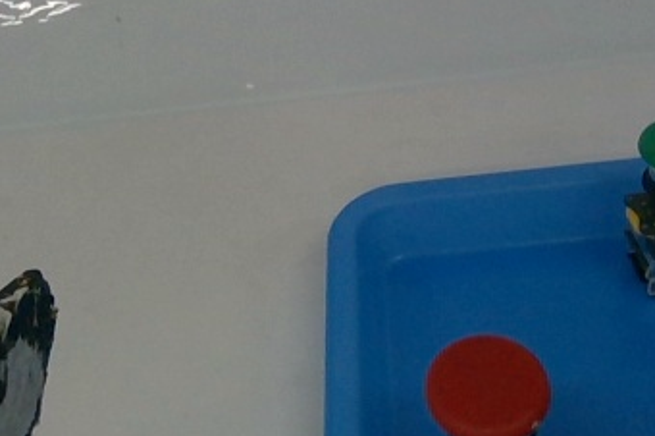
The horizontal and vertical correction to target the red button is 4.7 cm right and 12.2 cm down.
Measured along the approach axis, the fingertips are short of the red button by 8.7 cm.
Looking down the gripper's axis, the fingertips are behind the shallow blue tray by 21.3 cm.
Horizontally, the shallow blue tray is offset from the gripper to the right.
